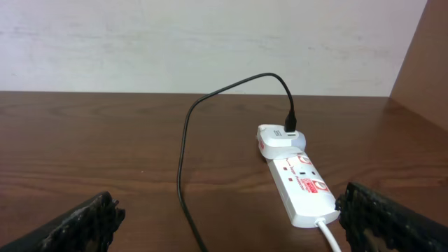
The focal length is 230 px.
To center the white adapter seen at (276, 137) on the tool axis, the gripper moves 80mm right and 89mm down.
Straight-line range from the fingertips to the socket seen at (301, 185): 237mm.
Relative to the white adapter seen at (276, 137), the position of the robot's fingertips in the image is lower.
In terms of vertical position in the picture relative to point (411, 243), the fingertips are further up.
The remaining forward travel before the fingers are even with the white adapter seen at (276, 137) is 233mm.
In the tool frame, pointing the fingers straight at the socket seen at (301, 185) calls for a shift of 105mm right and 128mm down.
